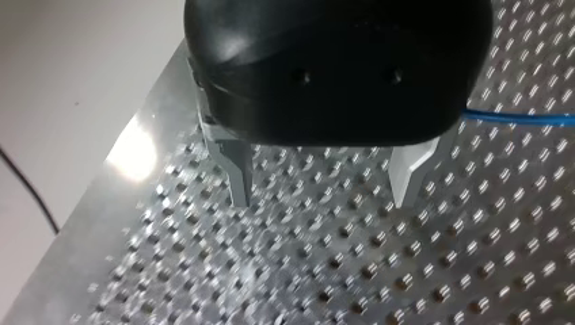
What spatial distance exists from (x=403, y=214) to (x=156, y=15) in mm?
311

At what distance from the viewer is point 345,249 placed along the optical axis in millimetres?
250

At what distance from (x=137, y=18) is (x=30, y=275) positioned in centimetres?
25.9

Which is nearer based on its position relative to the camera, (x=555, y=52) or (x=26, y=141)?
(x=555, y=52)

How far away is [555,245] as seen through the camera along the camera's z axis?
22.9cm

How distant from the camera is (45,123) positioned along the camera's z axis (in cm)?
35.6

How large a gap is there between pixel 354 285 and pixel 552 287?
0.342 ft

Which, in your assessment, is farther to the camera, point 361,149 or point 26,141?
point 26,141

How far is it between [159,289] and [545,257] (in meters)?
0.23

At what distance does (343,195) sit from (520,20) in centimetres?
19.0

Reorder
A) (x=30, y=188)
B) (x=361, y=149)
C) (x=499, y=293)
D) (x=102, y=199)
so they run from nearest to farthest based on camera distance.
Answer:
(x=499, y=293) < (x=361, y=149) < (x=102, y=199) < (x=30, y=188)

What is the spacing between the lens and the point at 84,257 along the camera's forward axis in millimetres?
281

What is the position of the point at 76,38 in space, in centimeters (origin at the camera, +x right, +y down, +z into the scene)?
(-21.4, -13.6, 41.0)

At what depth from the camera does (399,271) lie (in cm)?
23.9

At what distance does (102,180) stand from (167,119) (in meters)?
0.07

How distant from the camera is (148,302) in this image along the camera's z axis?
0.26 m

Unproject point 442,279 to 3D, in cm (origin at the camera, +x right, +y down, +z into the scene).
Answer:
(8.5, 5.9, 23.3)

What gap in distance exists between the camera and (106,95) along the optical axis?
1.180ft

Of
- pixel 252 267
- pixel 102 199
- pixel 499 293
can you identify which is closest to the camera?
pixel 499 293

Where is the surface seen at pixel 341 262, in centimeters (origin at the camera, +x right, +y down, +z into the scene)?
(2.9, 5.2, 24.7)

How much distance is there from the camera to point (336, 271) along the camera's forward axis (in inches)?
9.66

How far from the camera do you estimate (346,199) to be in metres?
0.27

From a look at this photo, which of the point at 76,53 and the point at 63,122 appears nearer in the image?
the point at 63,122
